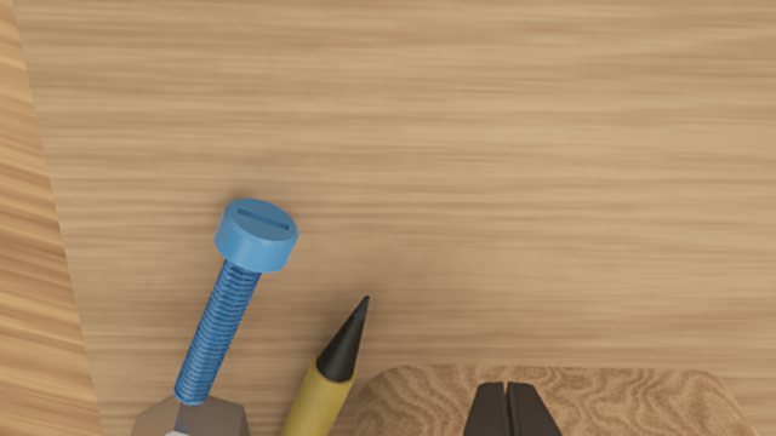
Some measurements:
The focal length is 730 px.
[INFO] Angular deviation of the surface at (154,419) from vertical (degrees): 0
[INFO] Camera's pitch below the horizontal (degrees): 59
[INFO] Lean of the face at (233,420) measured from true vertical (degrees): 0
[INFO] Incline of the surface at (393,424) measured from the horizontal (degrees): 90
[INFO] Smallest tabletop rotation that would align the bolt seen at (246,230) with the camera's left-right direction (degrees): 66
